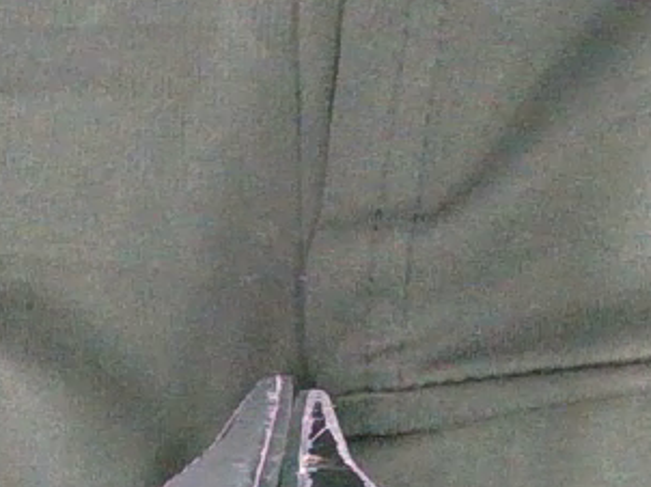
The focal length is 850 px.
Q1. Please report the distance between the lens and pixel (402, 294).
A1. 5.6 in

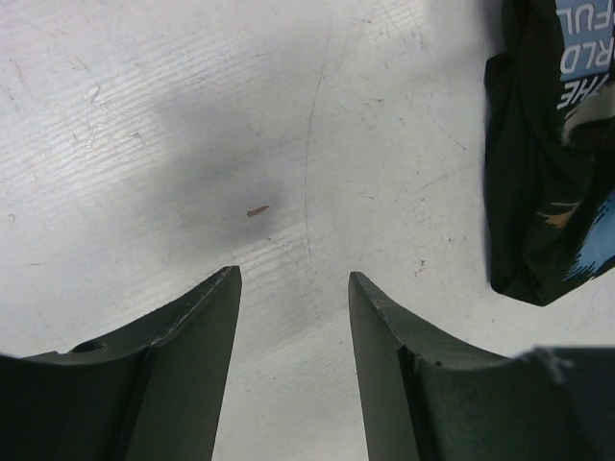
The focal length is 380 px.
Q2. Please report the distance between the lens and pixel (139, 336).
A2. 3.2 in

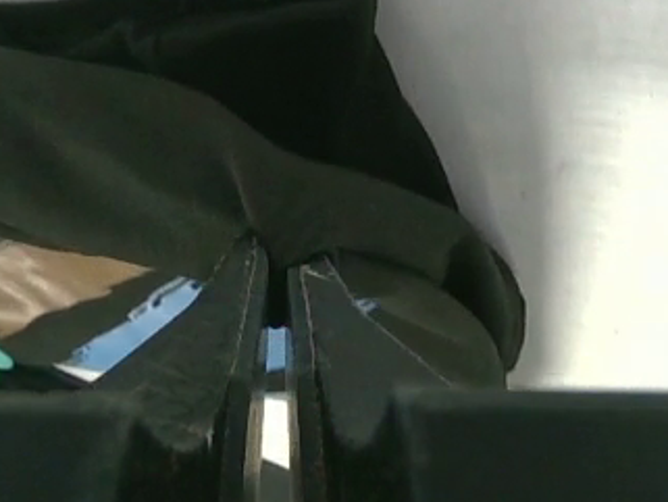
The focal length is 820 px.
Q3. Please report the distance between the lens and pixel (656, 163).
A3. 8.0 in

